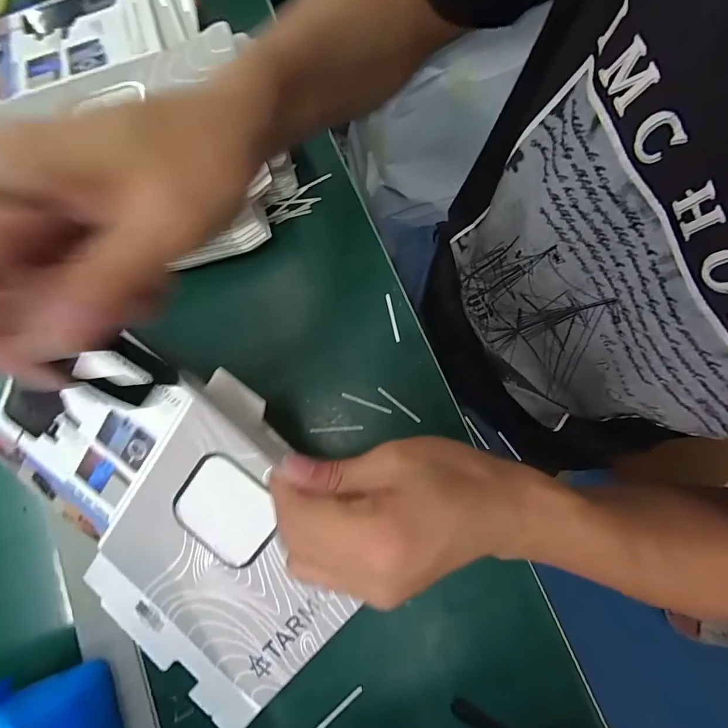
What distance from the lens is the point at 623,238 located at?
0.202 m

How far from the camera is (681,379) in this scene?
0.205m

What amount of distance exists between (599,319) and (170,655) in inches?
14.87

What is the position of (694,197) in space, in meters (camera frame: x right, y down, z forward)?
(0.141, -0.071, 0.163)

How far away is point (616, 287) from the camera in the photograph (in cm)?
21.9

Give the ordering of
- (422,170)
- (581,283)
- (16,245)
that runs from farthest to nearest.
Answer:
(422,170)
(581,283)
(16,245)

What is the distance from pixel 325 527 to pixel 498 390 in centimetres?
33.9

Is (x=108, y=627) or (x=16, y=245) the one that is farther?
(x=108, y=627)

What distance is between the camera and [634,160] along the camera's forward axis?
0.579 ft

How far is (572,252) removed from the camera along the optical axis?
235 mm

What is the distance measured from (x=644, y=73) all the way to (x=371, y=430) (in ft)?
0.867

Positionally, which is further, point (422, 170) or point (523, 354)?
point (422, 170)

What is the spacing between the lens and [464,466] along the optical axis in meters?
0.178

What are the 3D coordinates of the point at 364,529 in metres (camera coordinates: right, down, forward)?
(0.000, 0.066, 0.153)

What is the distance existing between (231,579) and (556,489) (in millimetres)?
216

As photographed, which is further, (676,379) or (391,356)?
(391,356)

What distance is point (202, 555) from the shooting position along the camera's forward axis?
10.40 inches

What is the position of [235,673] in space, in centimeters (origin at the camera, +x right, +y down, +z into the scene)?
(-9.0, 21.6, 26.9)

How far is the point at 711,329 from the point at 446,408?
18.0 centimetres

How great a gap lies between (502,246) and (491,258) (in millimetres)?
19

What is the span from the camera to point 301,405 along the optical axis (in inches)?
12.90

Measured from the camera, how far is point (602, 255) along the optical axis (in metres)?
0.218

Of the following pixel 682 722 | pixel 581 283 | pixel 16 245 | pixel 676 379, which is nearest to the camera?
pixel 16 245
